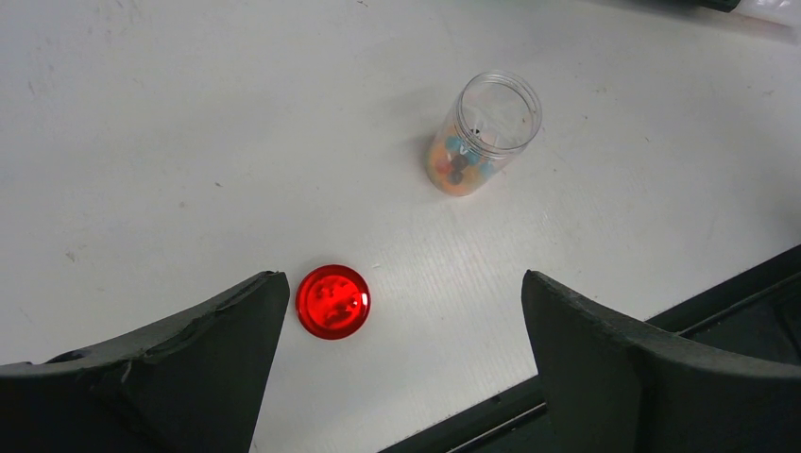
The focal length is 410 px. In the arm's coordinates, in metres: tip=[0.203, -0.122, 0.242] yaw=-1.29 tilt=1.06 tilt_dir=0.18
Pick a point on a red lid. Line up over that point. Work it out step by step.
Red lid: at (332, 297)
Where the gripper would land: (363, 292)
Gap right in the picture: about -0.027 m
Gap up in the picture: about -0.005 m
Picture right, in the arm's axes = (cos(yaw), sin(yaw)) = (cos(-1.29), sin(-1.29)) = (0.277, -0.961)
Picture up, in the arm's axes = (-sin(yaw), cos(yaw)) = (0.961, 0.277)
Move = gap right * picture right + gap up * picture up = -0.027 * (0.277, -0.961) + (-0.005) * (0.961, 0.277) = (-0.012, 0.025) m
Target = tip + move = (0.203, -0.122) + (-0.012, 0.025) = (0.191, -0.097) m
Distance to move = sqrt((-0.012)^2 + 0.025^2) = 0.028 m
Lined up before the move (within 0.02 m)? 0.028 >= 0.02, so no
